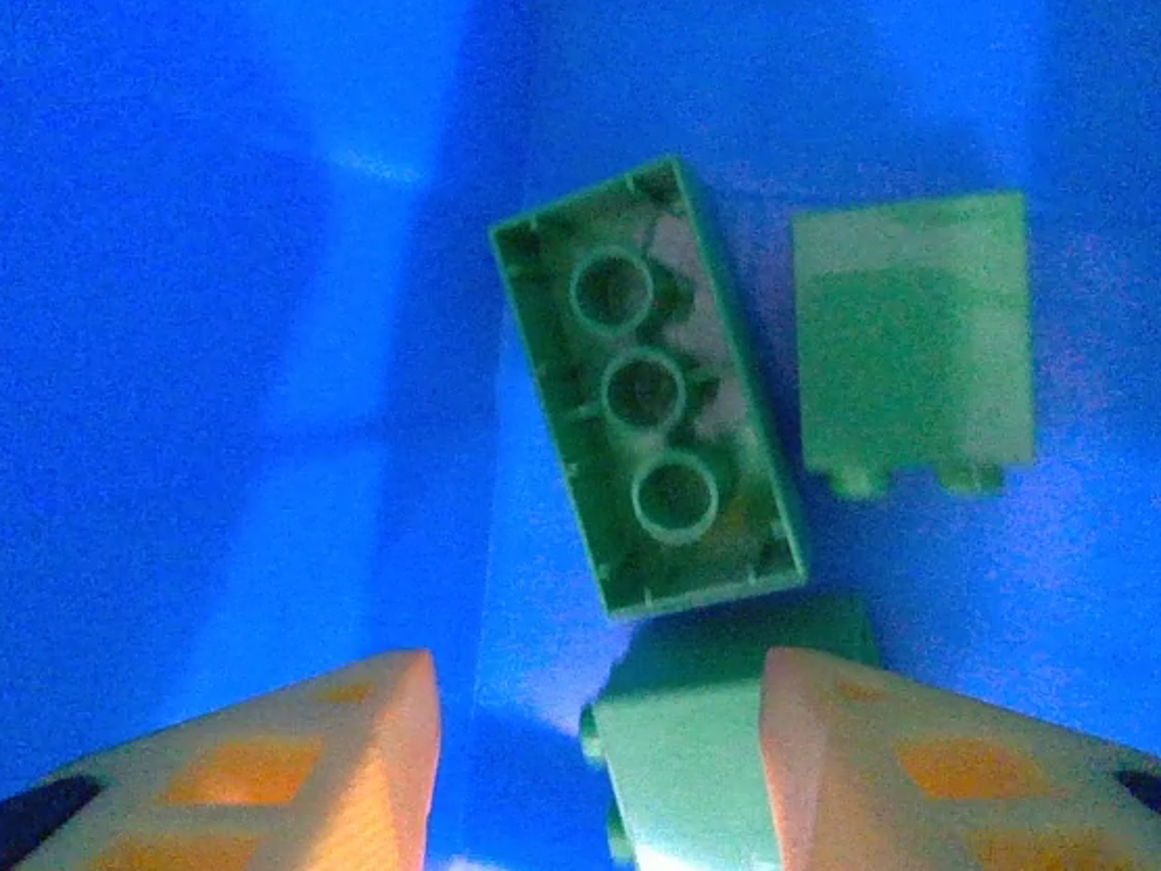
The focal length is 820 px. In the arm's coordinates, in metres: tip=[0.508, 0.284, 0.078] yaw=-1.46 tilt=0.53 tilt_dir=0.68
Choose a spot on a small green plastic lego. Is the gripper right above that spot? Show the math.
Small green plastic lego: at (617, 283)
Going straight down, the gripper lands at: (667, 602)
Offset right in the image ≈ -0.008 m
Offset up in the image ≈ 0.050 m
Image right, in the arm's axes = (cos(yaw), sin(yaw)) = (cos(-1.46), sin(-1.46)) = (0.111, -0.994)
Image up, in the arm's axes = (-sin(yaw), cos(yaw)) = (0.994, 0.111)
Move = offset right * image right + offset up * image up = -0.008 * (0.111, -0.994) + 0.050 * (0.994, 0.111) = (0.049, 0.014) m
Target = tip + move = (0.508, 0.284) + (0.049, 0.014) = (0.557, 0.298) m
Distance to move = sqrt(0.049^2 + 0.014^2) = 0.051 m
Lined up (within 0.02 m)? 0.051 >= 0.02, so no
